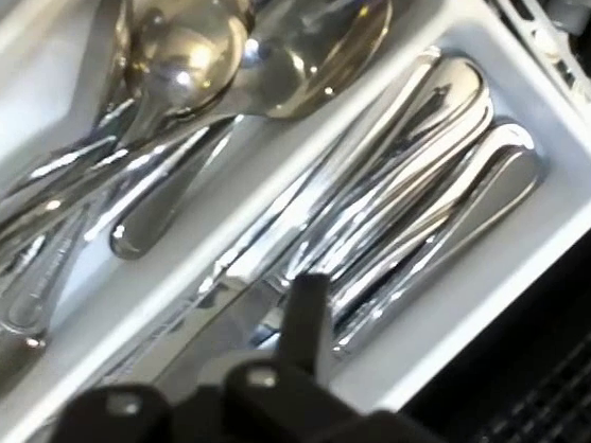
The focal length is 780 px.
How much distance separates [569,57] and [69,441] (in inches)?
9.45

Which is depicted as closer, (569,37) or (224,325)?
(569,37)

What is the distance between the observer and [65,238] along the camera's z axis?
1.006 ft

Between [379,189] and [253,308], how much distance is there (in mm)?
71

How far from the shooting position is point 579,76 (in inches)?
11.15

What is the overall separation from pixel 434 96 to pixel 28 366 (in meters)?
0.19

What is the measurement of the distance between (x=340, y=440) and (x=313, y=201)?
0.723ft

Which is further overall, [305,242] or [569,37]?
[305,242]

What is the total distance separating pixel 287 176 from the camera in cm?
27.9

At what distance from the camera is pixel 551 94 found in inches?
10.90

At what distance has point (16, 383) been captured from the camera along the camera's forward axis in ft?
1.05

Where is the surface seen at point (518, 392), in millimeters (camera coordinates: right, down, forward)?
(98, 76, 333)

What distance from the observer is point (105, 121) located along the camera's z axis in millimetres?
292

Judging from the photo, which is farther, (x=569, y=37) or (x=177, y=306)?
(x=177, y=306)

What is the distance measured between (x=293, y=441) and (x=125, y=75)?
0.21m

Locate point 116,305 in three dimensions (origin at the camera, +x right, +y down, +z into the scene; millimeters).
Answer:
(-67, 32, 306)

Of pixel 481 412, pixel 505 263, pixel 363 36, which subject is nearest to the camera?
pixel 363 36

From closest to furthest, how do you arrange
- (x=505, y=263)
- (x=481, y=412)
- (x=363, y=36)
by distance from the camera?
(x=363, y=36) < (x=505, y=263) < (x=481, y=412)

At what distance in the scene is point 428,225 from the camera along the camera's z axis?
1.040 ft

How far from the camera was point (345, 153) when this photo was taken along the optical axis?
0.999 feet

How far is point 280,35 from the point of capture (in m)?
0.28

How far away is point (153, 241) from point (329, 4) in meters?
0.11

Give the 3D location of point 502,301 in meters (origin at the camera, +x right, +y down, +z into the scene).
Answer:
(0.080, 0.031, 0.292)
